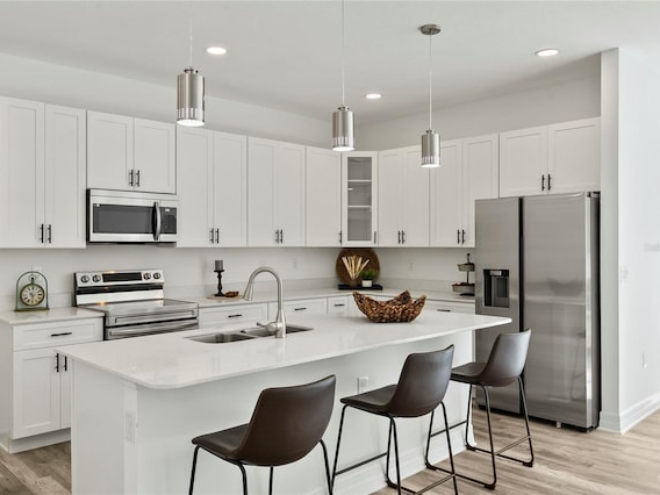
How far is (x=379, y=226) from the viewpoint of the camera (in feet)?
20.0

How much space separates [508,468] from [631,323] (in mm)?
1703

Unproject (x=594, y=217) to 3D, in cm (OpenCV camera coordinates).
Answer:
(196, -22, 437)

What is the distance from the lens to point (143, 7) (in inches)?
133

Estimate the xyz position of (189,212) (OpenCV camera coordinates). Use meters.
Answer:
(-1.18, -0.30, 4.86)

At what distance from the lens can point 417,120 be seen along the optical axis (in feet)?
20.3

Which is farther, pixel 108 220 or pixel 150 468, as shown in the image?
pixel 108 220

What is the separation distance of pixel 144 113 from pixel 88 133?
2.55 ft

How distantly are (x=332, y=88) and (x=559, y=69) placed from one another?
1.86m

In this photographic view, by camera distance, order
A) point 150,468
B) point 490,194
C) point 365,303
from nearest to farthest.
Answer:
point 150,468
point 365,303
point 490,194

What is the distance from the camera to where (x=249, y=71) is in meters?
4.63

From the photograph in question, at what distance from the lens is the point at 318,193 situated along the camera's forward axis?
19.3 ft

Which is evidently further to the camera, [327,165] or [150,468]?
[327,165]

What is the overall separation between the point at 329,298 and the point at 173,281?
1.50 m

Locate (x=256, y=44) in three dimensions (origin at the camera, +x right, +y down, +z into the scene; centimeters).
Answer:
(-51, -141, 401)

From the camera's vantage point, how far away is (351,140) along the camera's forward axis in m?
2.97

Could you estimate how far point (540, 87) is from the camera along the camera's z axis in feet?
17.2

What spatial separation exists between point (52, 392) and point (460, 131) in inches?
169

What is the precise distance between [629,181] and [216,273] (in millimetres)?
3540

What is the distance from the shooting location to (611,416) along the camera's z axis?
4.29m

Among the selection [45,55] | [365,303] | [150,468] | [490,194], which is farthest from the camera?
[490,194]

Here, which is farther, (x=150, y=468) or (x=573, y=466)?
(x=573, y=466)

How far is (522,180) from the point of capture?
501 centimetres
